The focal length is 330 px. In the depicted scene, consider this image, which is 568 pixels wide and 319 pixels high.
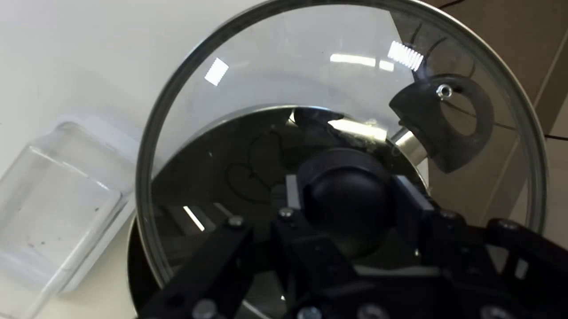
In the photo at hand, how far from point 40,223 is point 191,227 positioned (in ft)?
0.68

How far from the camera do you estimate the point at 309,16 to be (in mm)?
204

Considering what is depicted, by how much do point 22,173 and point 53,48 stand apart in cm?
12.0

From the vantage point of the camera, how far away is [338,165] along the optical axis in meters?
0.17

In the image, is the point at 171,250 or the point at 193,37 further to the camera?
the point at 193,37

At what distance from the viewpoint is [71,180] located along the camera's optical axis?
312 millimetres

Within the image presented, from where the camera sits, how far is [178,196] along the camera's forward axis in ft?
0.68

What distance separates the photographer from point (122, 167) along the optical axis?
31.4 cm

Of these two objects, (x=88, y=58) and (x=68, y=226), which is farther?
(x=68, y=226)

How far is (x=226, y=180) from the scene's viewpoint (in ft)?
0.68

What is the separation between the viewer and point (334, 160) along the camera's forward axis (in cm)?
16.8

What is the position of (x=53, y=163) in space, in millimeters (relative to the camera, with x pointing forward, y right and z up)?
(306, -217, -3)

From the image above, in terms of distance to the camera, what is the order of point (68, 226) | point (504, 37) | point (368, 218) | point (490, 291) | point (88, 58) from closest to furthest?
point (490, 291), point (368, 218), point (88, 58), point (68, 226), point (504, 37)

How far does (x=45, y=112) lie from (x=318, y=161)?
10.75 inches

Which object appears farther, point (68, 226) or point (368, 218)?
point (68, 226)

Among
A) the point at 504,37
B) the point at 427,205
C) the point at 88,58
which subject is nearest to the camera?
the point at 427,205

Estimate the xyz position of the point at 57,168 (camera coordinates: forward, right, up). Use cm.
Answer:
(30.8, -21.4, -0.7)

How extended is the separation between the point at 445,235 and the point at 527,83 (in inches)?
50.30

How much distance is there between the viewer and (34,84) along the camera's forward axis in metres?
0.29

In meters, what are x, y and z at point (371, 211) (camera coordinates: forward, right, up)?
(0.158, 0.042, -0.024)

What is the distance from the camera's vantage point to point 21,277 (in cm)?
31.7

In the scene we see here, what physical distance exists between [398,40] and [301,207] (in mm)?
129

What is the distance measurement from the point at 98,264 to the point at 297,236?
308 mm
